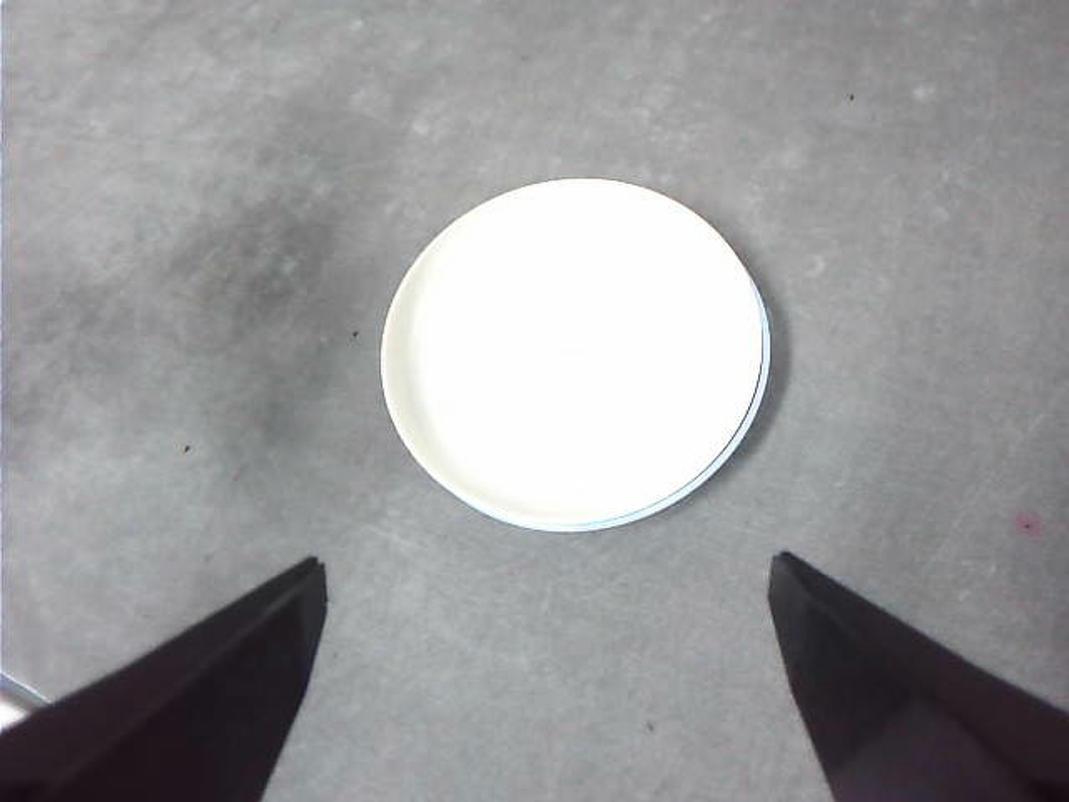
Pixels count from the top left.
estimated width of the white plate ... 20.2 centimeters.
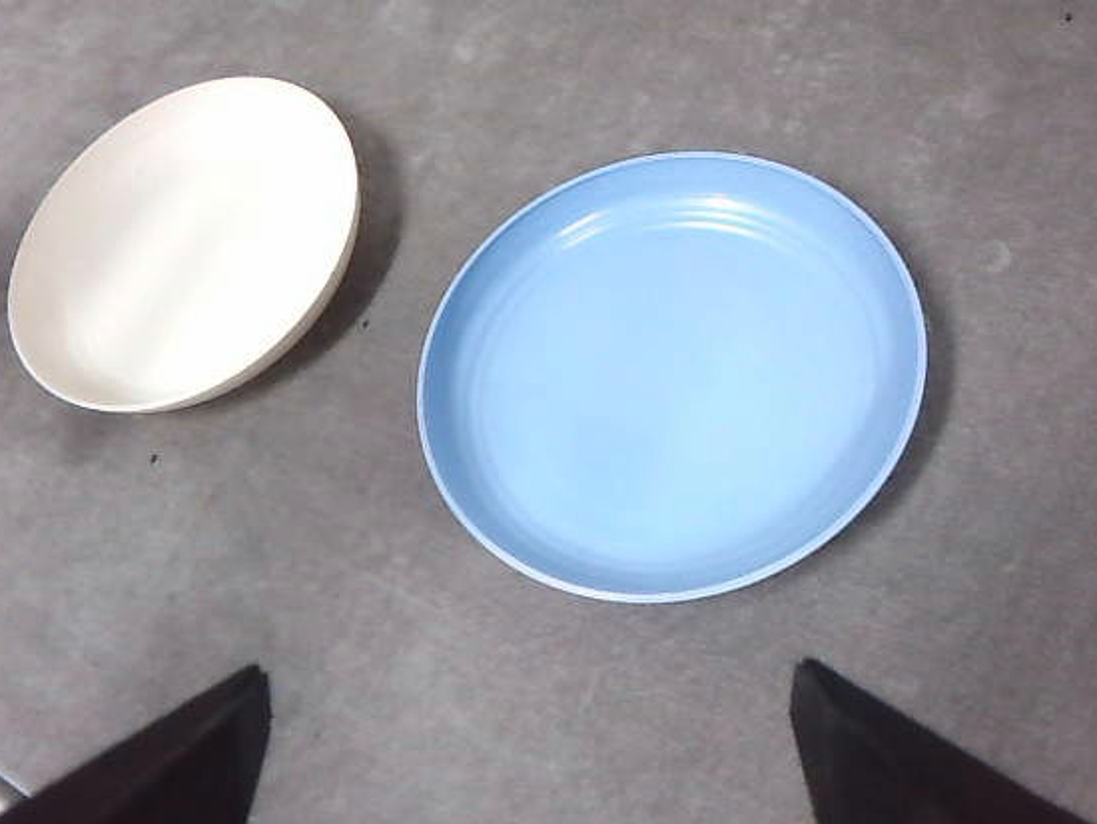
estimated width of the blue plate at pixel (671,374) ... 19.9 centimeters.
